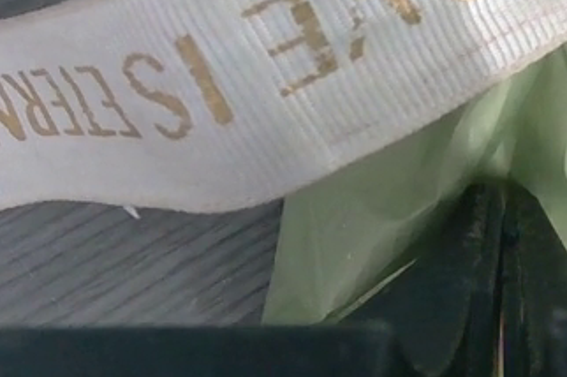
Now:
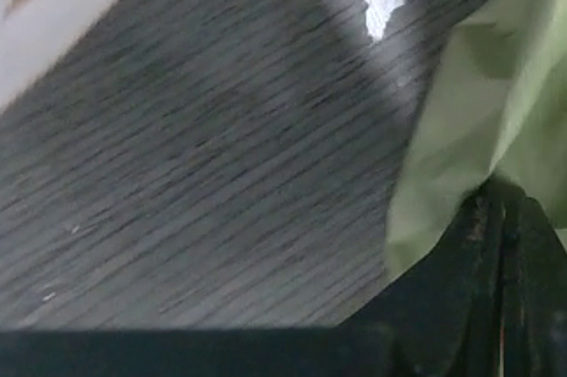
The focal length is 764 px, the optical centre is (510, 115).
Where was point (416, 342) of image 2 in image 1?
on the gripper
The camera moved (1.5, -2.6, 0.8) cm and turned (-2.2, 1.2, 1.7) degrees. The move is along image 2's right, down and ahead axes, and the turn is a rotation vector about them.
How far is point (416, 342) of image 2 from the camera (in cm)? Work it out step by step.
In image 1: it moves with the camera, so can't triangulate
Estimated depth ≈ 7.8 cm
